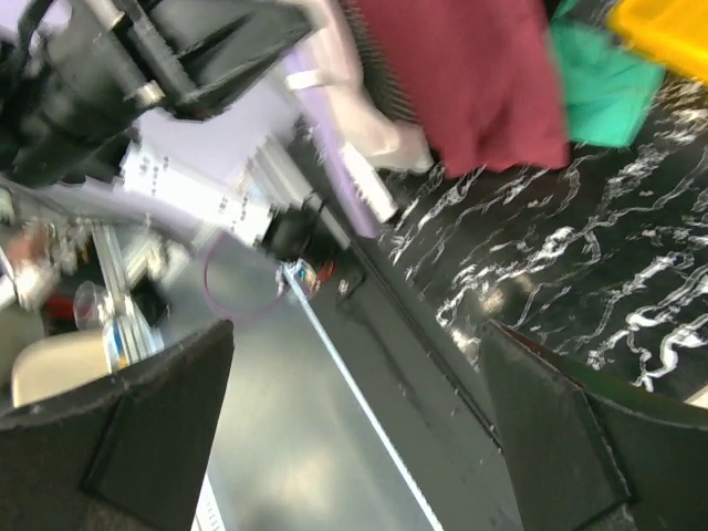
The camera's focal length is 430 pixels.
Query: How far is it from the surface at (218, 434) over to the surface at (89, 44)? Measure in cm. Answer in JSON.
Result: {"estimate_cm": 68.8}
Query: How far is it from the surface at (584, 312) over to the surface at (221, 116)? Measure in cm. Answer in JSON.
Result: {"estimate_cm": 69.2}
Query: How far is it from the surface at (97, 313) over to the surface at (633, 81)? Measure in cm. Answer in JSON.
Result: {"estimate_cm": 107.3}
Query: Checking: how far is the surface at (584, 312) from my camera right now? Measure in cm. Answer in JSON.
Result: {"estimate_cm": 50.5}
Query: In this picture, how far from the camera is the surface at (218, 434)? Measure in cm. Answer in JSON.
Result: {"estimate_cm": 76.8}
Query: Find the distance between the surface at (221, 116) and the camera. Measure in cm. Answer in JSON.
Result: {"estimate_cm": 81.0}
